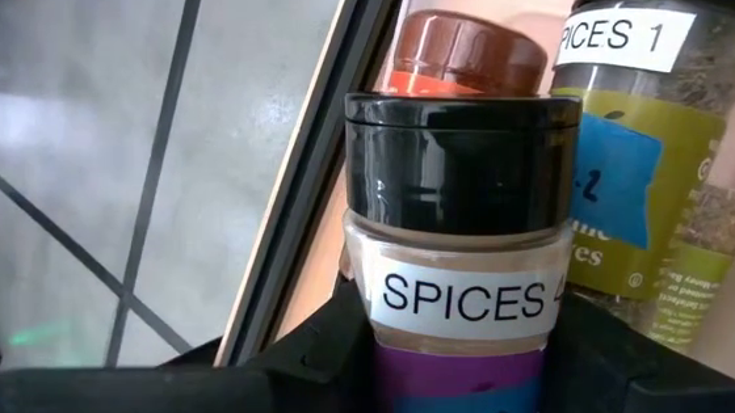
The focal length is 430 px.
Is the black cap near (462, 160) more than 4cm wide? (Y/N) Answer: N
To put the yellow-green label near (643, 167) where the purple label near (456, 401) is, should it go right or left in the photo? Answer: left
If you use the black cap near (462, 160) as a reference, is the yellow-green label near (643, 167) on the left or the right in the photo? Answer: right
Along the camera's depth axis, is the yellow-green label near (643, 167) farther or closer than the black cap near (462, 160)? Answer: farther
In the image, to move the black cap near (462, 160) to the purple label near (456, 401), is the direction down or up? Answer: down
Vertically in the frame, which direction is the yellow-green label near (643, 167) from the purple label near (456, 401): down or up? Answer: up
